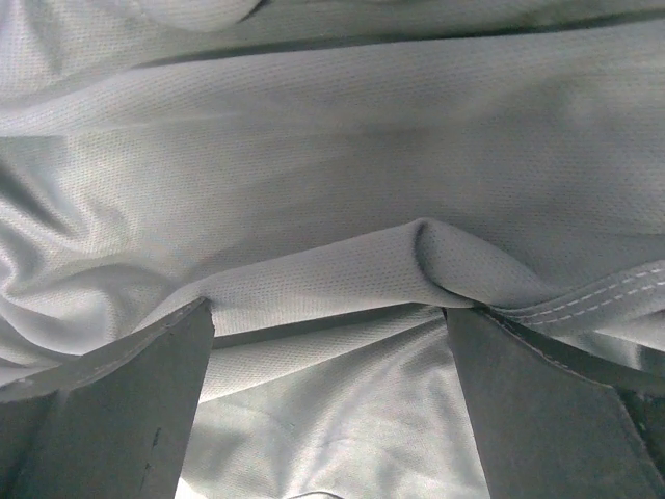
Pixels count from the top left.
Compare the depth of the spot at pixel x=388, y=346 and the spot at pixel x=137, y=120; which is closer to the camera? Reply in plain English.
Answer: The spot at pixel x=137, y=120, by the look of it.
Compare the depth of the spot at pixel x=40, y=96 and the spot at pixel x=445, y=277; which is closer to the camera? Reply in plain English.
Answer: The spot at pixel x=445, y=277, by the look of it.
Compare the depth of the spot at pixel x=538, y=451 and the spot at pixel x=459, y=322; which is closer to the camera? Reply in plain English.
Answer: The spot at pixel x=538, y=451, by the look of it.
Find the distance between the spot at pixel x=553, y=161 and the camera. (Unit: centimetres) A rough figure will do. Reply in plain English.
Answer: Somewhere near 12 cm.
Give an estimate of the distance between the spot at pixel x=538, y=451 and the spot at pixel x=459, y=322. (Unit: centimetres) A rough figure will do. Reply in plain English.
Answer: Best guess: 5 cm.
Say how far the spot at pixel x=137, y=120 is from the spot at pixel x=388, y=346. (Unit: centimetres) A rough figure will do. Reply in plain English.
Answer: The distance is about 13 cm.
